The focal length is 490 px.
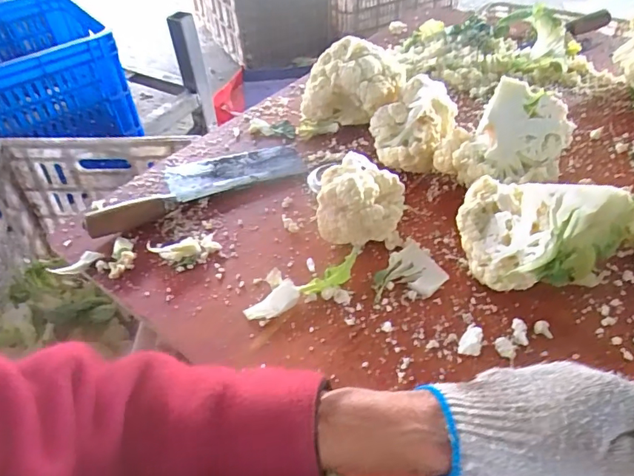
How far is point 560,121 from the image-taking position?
1.668 feet

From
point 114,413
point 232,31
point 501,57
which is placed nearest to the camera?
point 114,413

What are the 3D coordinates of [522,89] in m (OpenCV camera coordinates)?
(0.218, -0.157, 0.515)

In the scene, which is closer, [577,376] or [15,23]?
[577,376]

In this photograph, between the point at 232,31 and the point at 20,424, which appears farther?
the point at 232,31

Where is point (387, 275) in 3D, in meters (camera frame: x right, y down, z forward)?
(0.067, 0.035, 0.461)

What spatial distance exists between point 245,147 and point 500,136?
0.33 metres

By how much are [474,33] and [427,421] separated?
70.0cm

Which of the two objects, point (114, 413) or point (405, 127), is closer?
point (114, 413)

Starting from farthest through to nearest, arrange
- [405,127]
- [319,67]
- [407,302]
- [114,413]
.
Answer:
[319,67]
[405,127]
[407,302]
[114,413]

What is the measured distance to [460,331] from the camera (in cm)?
42.0

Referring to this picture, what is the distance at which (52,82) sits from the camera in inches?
32.03

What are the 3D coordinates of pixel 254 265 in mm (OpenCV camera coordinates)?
(-63, 28, 490)

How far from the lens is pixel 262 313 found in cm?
44.2

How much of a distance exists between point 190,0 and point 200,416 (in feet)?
6.37

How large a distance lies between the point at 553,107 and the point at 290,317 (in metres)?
0.35

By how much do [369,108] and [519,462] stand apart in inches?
18.64

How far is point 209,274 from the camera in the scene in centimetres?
48.9

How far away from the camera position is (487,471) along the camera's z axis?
22.2 cm

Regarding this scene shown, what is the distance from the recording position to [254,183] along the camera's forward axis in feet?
1.94

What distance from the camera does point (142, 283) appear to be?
1.597ft

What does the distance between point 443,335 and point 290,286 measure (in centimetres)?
14.4

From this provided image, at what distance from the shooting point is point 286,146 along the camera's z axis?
25.66 inches
